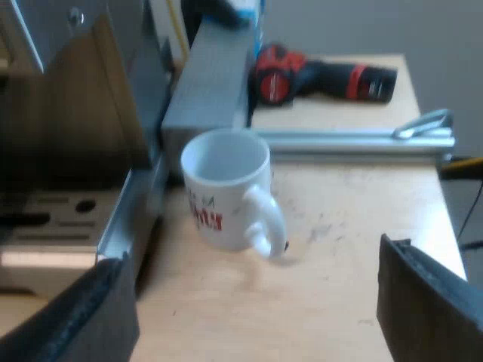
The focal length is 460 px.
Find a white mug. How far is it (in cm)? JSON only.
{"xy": [225, 162], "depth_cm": 46.0}
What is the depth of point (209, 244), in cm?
45.1
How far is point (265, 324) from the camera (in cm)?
38.7
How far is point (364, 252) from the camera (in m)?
0.436
